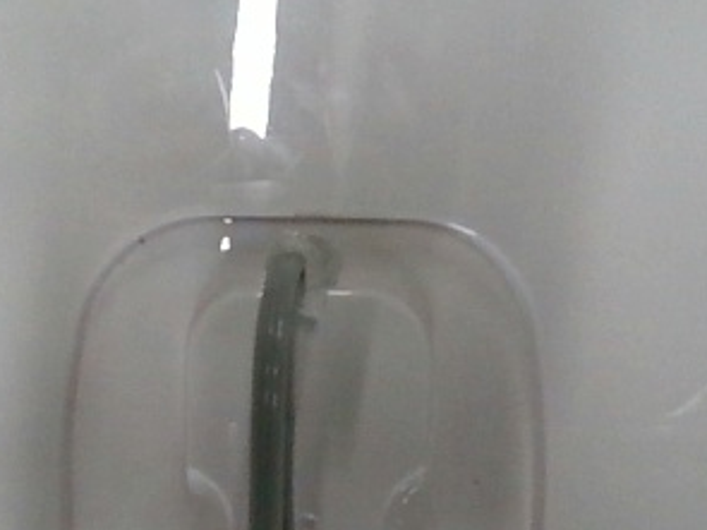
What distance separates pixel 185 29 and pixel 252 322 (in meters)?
0.060

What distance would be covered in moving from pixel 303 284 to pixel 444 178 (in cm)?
3.8

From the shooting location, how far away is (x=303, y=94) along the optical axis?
188mm

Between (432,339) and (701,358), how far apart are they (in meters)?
0.058

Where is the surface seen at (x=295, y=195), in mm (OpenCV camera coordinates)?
(-12, -14, 191)

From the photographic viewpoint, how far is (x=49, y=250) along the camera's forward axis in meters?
0.184

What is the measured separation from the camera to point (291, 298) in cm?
17.2

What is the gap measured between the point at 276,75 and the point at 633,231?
0.080 metres

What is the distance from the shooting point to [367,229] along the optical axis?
0.194 m

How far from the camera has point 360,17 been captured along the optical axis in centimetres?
18.7

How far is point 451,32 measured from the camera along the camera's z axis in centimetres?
18.9

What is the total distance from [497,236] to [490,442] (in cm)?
4.4

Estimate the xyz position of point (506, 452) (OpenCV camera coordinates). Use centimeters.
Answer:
(3.3, 4.0, 19.8)

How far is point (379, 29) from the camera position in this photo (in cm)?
18.8

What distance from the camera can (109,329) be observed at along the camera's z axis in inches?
7.35

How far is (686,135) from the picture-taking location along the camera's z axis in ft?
0.635

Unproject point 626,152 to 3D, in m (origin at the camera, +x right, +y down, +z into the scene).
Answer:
(0.056, -0.023, 0.193)

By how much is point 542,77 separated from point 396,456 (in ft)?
0.275
